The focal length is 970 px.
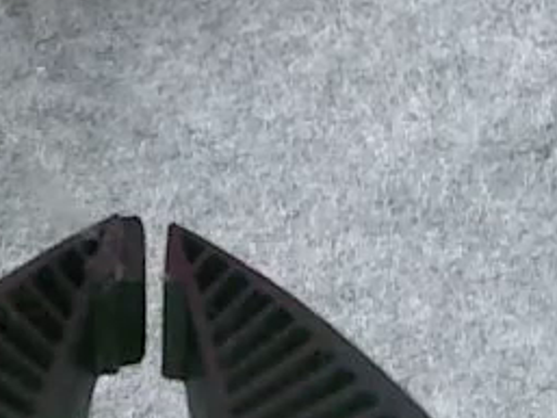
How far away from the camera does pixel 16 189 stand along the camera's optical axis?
22.4cm

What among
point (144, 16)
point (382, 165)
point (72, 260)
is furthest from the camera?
point (382, 165)

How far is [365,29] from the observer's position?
9.72 inches

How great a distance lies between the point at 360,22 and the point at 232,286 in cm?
13.7

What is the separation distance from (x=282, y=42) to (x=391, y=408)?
15.1 cm

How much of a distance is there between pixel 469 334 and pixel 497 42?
0.08 metres

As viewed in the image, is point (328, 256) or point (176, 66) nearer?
point (176, 66)

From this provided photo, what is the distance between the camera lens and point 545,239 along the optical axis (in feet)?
0.93

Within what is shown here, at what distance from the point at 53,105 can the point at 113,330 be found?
0.365ft

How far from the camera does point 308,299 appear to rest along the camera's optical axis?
0.858 ft

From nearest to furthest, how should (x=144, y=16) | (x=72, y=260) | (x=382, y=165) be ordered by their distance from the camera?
1. (x=72, y=260)
2. (x=144, y=16)
3. (x=382, y=165)

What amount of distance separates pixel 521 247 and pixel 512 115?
0.124ft

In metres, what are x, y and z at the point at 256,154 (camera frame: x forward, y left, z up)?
(0.244, 0.005, 0.013)

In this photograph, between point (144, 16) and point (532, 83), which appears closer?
point (144, 16)

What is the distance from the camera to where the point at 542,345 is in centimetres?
29.0

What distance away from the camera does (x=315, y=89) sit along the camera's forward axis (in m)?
0.25

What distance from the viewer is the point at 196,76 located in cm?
23.3

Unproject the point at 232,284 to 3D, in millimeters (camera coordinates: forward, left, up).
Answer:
(124, 6, -9)

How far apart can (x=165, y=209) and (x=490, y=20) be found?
0.327 feet

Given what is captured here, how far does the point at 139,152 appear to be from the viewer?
0.23 meters

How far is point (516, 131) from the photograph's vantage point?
0.27 meters

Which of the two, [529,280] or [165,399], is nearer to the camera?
[165,399]

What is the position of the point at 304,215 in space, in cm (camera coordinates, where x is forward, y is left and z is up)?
(25.4, -0.7, -0.2)
